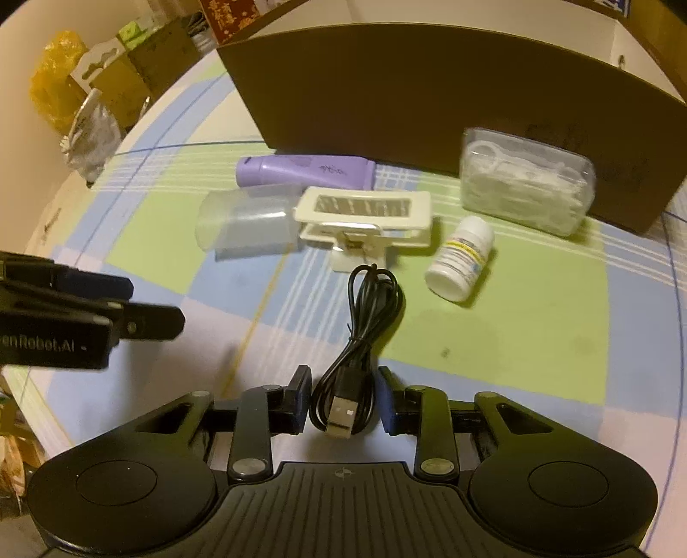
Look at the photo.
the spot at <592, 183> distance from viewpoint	139 millimetres
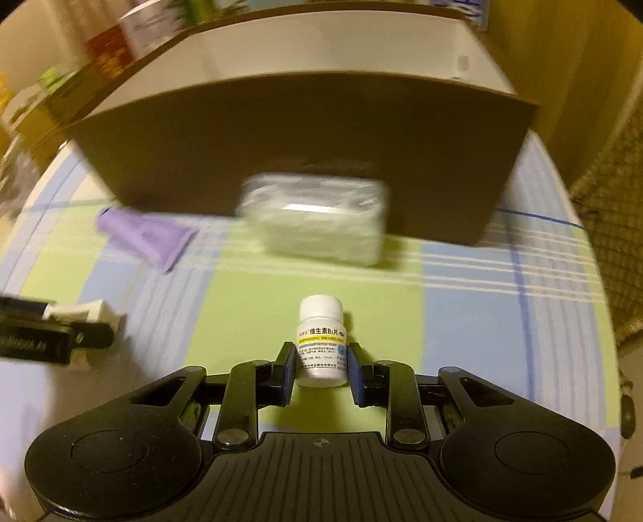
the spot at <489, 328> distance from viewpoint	169 millimetres
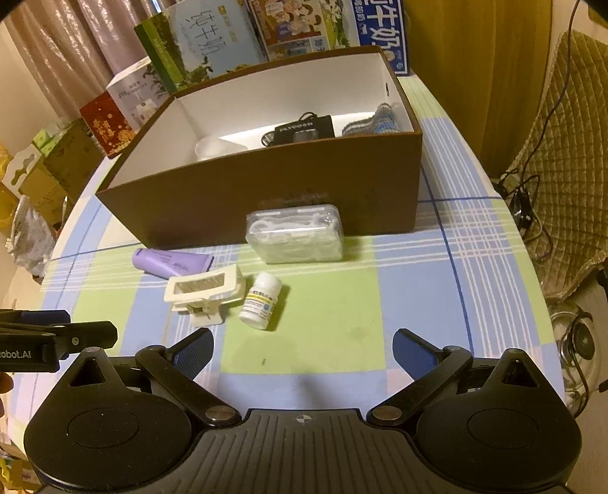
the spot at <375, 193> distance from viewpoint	235 millimetres
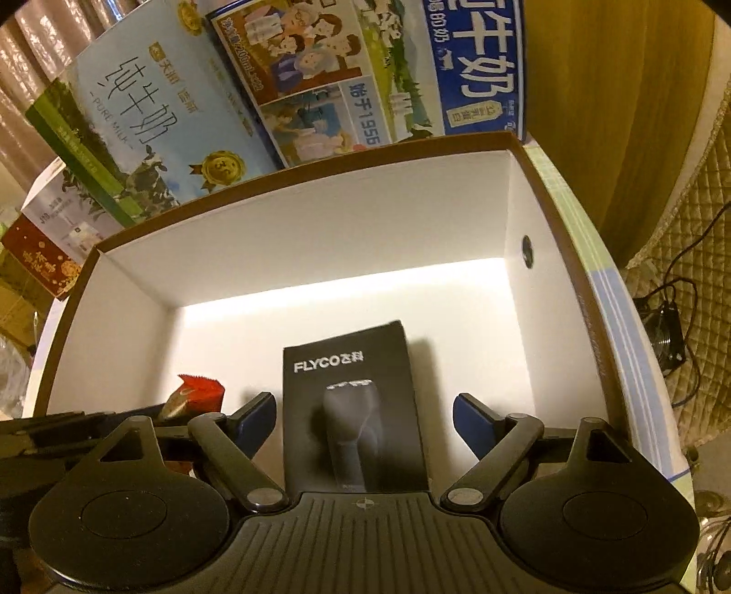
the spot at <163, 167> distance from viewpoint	290 millimetres
